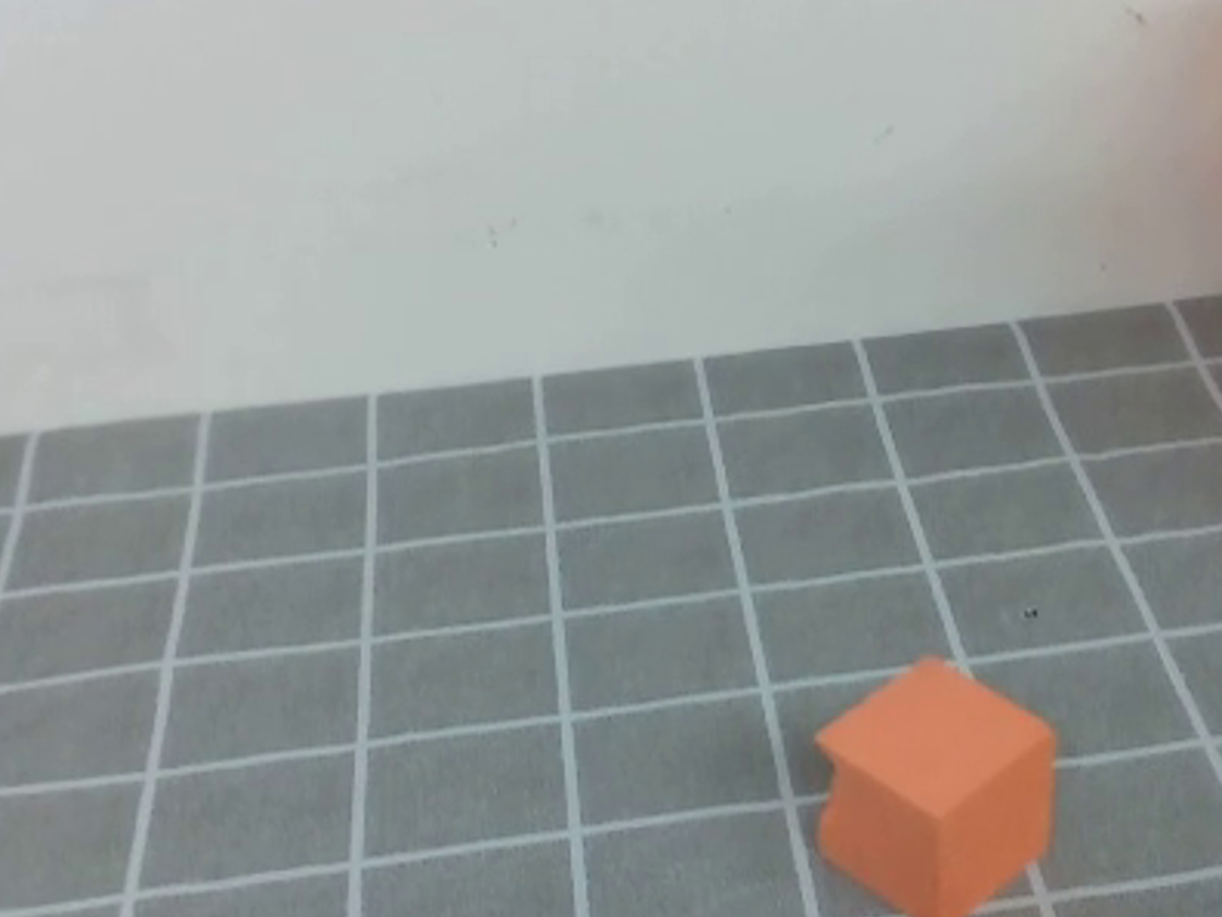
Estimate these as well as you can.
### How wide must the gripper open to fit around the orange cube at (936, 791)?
55 mm.

